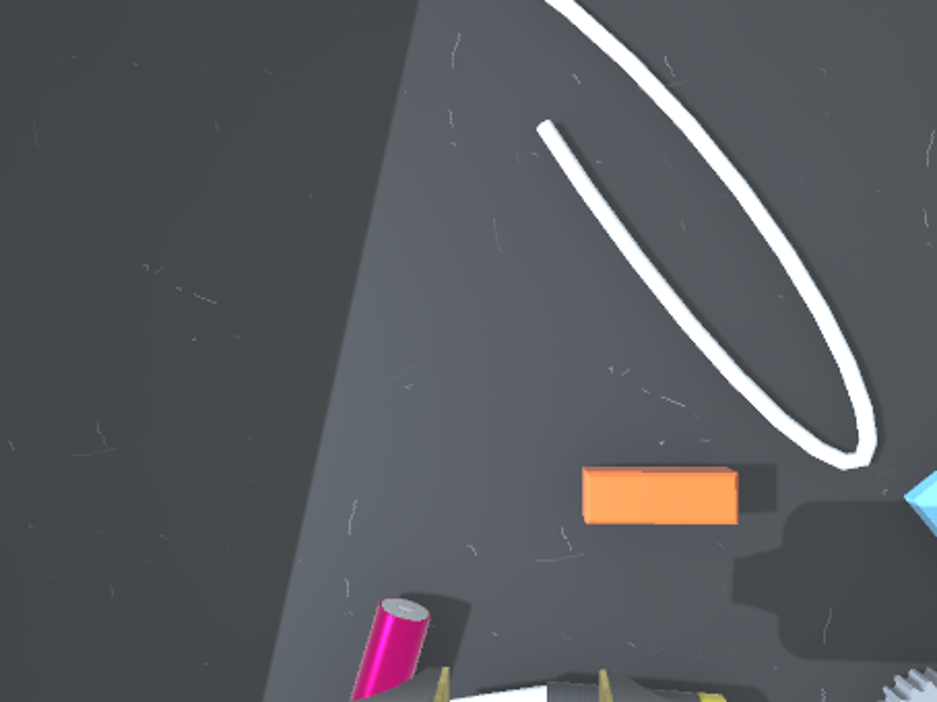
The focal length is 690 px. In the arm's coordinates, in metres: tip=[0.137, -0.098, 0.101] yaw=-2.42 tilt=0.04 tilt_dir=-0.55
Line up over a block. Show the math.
Block: pixel (659, 496)
Spot straight below the gripper: (528, 587)
Gap right in the image: about 0.042 m
Gap up in the image: about 0.036 m
Image right, in the arm's axes = (cos(yaw), sin(yaw)) = (cos(-2.42), sin(-2.42)) = (-0.751, -0.661)
Image up, in the arm's axes = (-sin(yaw), cos(yaw)) = (0.661, -0.751)
Move = gap right * image right + gap up * image up = 0.042 * (-0.751, -0.661) + 0.036 * (0.661, -0.751) = (-0.008, -0.055) m
New position = tip + move = (0.137, -0.098) + (-0.008, -0.055) = (0.129, -0.153) m
Length of the move = sqrt((-0.008)^2 + (-0.055)^2) = 0.056 m
Lined up to begin with (within 0.02 m)? 0.056 >= 0.02, so no
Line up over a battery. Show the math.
Battery: pixel (391, 647)
Spot straight below the gripper: (528, 587)
Gap right in the image: about -0.045 m
Gap up in the image: about -0.015 m
Image right, in the arm's axes = (cos(yaw), sin(yaw)) = (cos(-2.42), sin(-2.42)) = (-0.751, -0.661)
Image up, in the arm's axes = (-sin(yaw), cos(yaw)) = (0.661, -0.751)
Move = gap right * image right + gap up * image up = -0.045 * (-0.751, -0.661) + (-0.015) * (0.661, -0.751) = (0.024, 0.041) m
New position = tip + move = (0.137, -0.098) + (0.024, 0.041) = (0.161, -0.057) m
Length of the move = sqrt(0.024^2 + 0.041^2) = 0.048 m
Lined up to begin with (within 0.02 m)? 0.048 >= 0.02, so no
